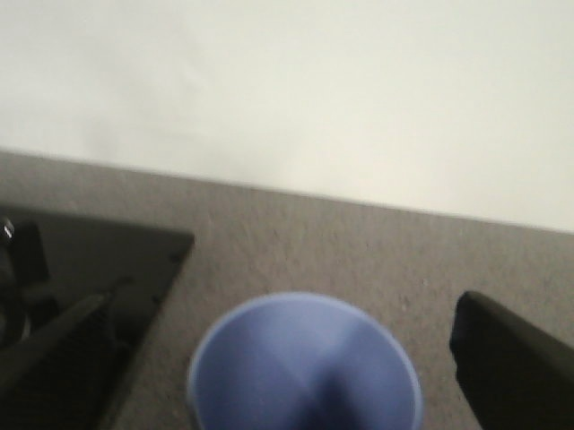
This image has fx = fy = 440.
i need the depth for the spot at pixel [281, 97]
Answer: 42.9cm
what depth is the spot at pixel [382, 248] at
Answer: 40.3cm
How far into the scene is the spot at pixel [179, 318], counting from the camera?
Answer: 31.4cm
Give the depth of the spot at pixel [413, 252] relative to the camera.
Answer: 40.2cm
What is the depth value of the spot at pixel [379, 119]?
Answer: 43.1cm
